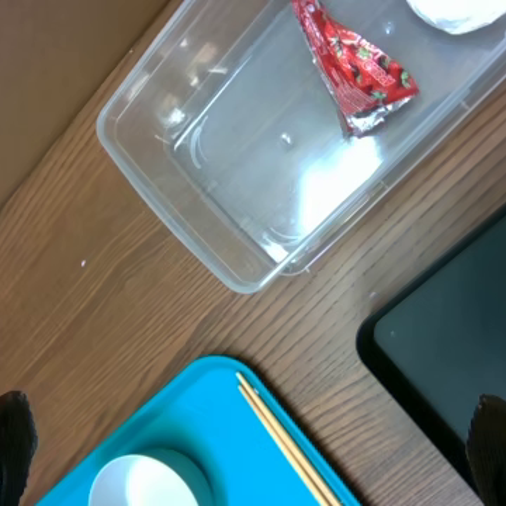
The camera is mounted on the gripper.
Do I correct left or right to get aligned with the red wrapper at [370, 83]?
right

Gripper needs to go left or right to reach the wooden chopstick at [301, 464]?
right

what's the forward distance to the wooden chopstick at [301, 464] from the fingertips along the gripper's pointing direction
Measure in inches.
8.5

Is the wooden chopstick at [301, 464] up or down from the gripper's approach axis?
down

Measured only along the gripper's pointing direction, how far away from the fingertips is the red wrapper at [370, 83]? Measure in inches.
12.3

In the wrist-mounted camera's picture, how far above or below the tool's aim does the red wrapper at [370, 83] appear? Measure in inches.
1.7 up

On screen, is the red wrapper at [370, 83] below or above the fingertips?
above

